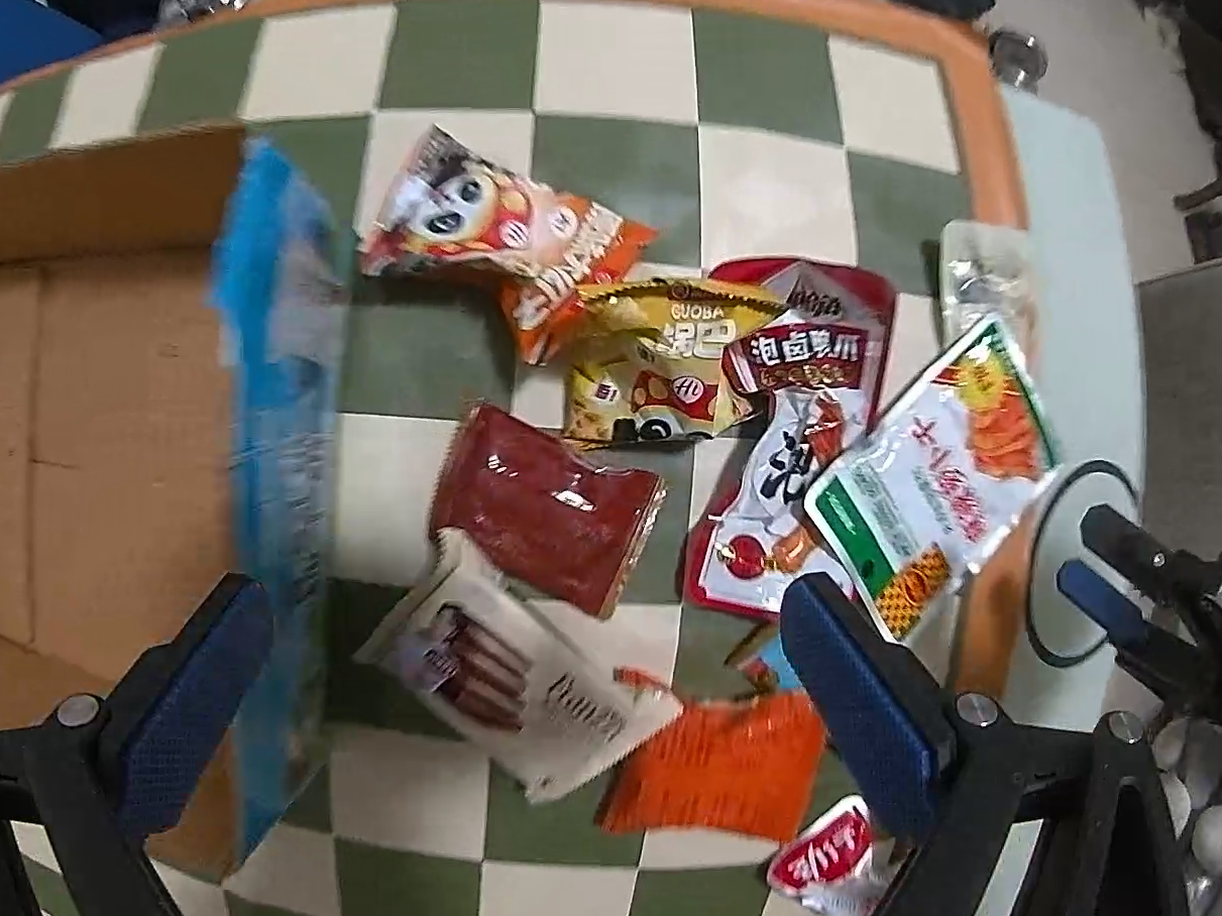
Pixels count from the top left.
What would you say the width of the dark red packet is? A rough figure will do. 64 mm
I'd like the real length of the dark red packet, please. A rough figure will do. 99 mm
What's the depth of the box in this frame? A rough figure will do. 294 mm
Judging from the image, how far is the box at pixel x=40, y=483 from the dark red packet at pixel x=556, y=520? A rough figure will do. 314 mm
